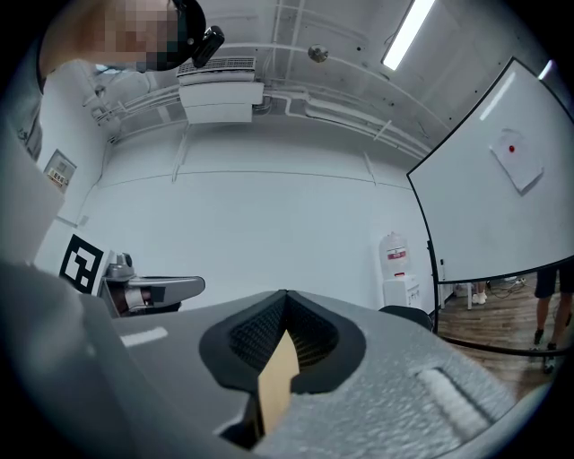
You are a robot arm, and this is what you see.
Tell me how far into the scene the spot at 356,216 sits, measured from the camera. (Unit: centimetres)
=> 136.9 centimetres.
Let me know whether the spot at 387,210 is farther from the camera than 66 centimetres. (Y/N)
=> Y.
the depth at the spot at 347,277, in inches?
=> 45.5 inches.
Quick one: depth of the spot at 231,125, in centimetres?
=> 151.1 centimetres.
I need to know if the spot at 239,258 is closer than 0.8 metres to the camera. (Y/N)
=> N.
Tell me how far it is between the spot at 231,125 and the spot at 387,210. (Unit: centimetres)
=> 233.6 centimetres.
